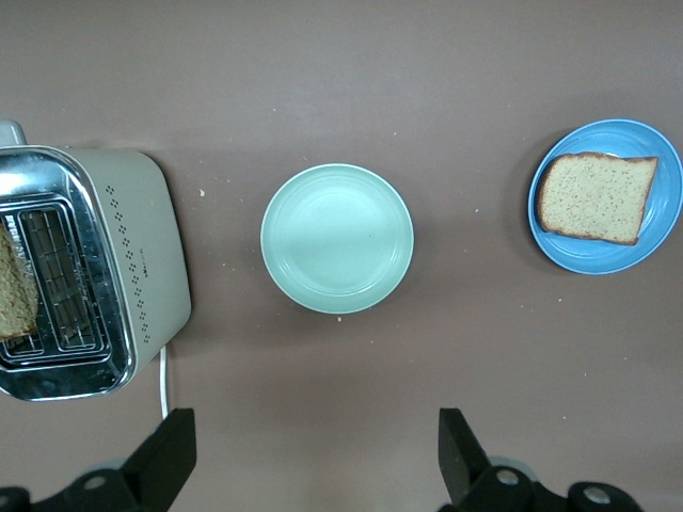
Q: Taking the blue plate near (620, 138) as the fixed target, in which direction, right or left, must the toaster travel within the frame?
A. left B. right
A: B
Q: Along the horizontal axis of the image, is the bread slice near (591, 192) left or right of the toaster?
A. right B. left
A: A
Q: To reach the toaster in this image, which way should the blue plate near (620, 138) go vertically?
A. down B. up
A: A
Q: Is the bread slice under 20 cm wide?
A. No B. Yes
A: B
